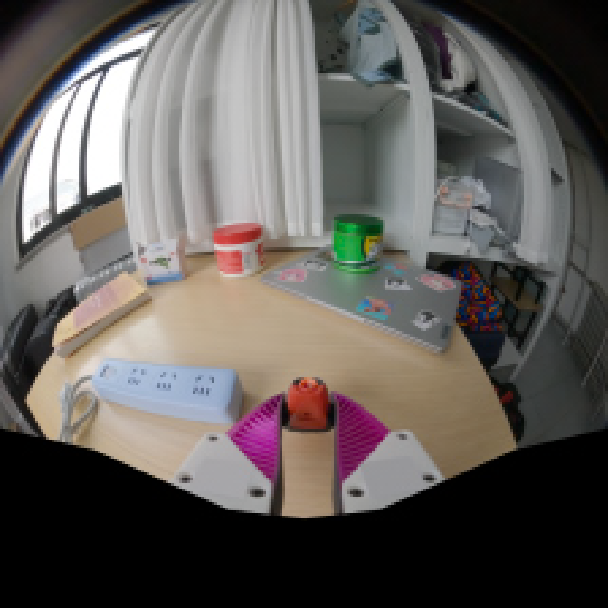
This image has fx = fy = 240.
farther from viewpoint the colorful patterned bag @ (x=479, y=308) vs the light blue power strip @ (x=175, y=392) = colorful patterned bag
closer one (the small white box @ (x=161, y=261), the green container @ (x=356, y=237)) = green container
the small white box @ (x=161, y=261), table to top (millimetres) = 79
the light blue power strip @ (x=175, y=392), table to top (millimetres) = 34
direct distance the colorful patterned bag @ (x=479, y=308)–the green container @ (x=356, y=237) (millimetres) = 566
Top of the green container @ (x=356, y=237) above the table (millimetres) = 104
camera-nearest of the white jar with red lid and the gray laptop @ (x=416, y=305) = gray laptop
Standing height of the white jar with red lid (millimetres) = 91
